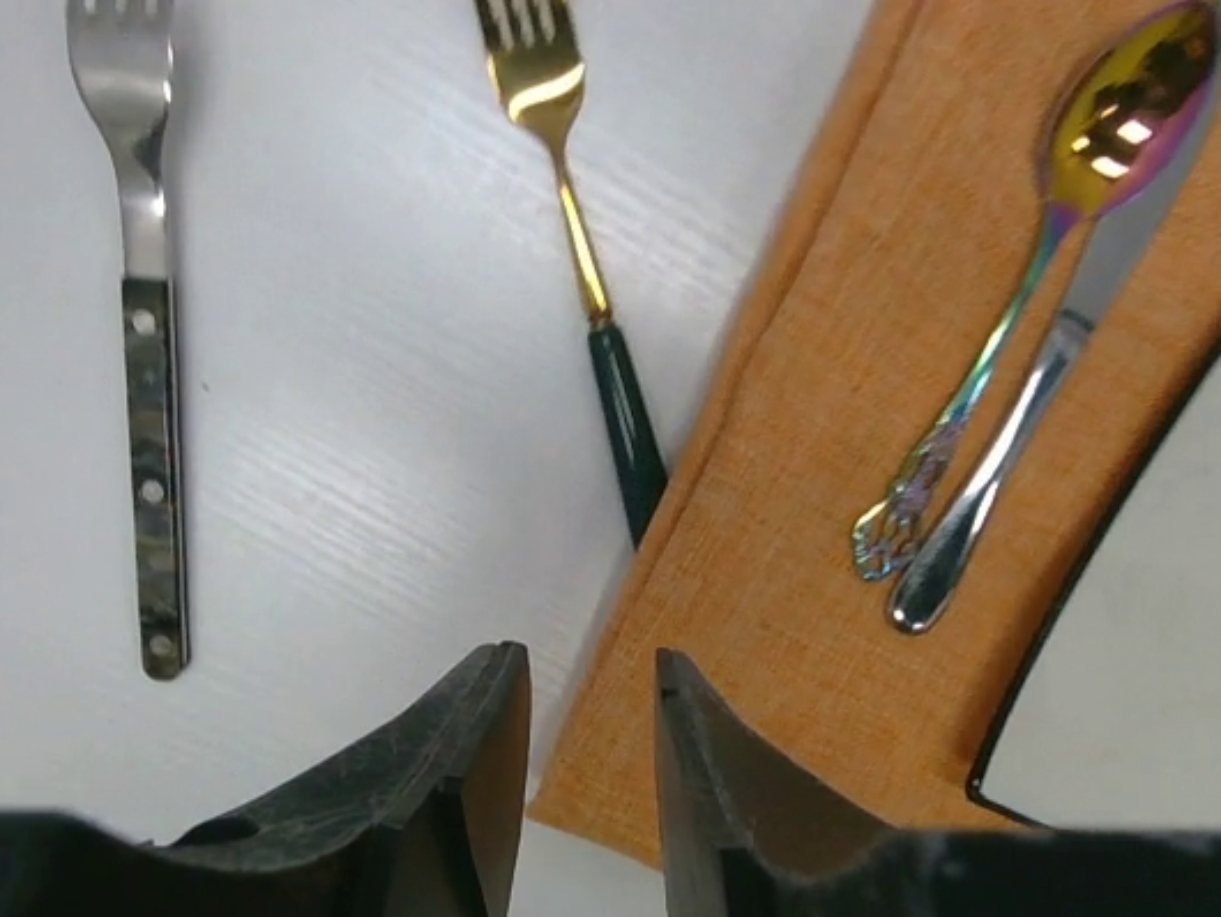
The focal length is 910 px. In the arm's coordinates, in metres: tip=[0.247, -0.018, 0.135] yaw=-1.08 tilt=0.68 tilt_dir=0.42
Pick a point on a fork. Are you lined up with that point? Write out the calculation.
Fork: at (537, 67)
Going straight down, the gripper lands at: (582, 528)
Offset right in the image ~ -0.012 m
Offset up in the image ~ 0.124 m
Image right, in the arm's axes = (cos(yaw), sin(yaw)) = (cos(-1.08), sin(-1.08)) = (0.471, -0.882)
Image up, in the arm's axes = (-sin(yaw), cos(yaw)) = (0.882, 0.471)
Move = offset right * image right + offset up * image up = -0.012 * (0.471, -0.882) + 0.124 * (0.882, 0.471) = (0.104, 0.069) m
New position = tip + move = (0.247, -0.018) + (0.104, 0.069) = (0.351, 0.051) m
Distance to move = sqrt(0.104**2 + 0.069**2) = 0.125 m
Lined up (within 0.02 m)? 0.125 >= 0.02, so no
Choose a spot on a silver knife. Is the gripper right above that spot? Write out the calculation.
Silver knife: at (1120, 240)
Going straight down, the gripper lands at: (582, 528)
Offset right in the image ~ 0.151 m
Offset up in the image ~ 0.083 m
Image right, in the arm's axes = (cos(yaw), sin(yaw)) = (cos(-1.08), sin(-1.08)) = (0.471, -0.882)
Image up, in the arm's axes = (-sin(yaw), cos(yaw)) = (0.882, 0.471)
Move = offset right * image right + offset up * image up = 0.151 * (0.471, -0.882) + 0.083 * (0.882, 0.471) = (0.144, -0.094) m
New position = tip + move = (0.247, -0.018) + (0.144, -0.094) = (0.391, -0.112) m
Distance to move = sqrt(0.144**2 + (-0.094)**2) = 0.172 m
Lined up (within 0.02 m)? 0.172 >= 0.02, so no
